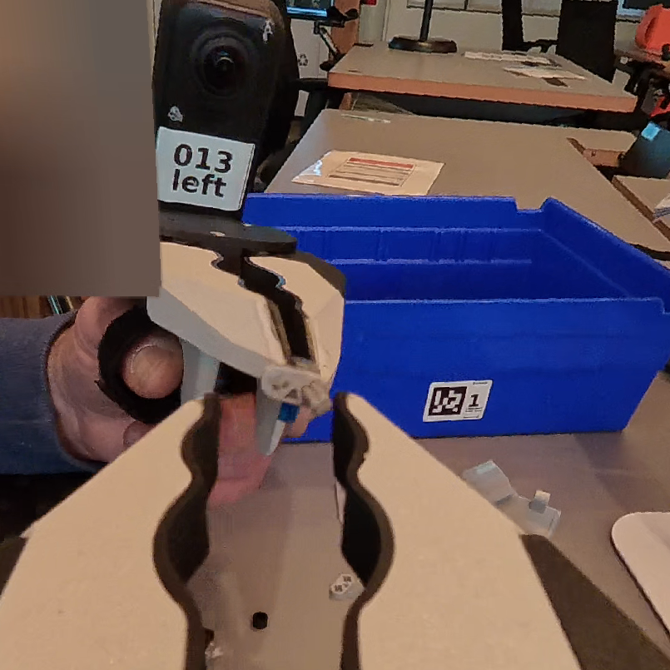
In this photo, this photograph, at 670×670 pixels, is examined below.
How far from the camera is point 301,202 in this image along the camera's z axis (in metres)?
0.556

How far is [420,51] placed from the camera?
8.442 feet

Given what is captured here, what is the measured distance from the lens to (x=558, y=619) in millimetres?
78

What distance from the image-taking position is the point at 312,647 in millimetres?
282

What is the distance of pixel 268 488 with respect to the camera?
1.255 feet

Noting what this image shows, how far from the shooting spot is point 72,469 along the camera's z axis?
0.338 m

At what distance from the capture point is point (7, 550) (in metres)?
0.083

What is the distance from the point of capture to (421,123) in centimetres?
176.9
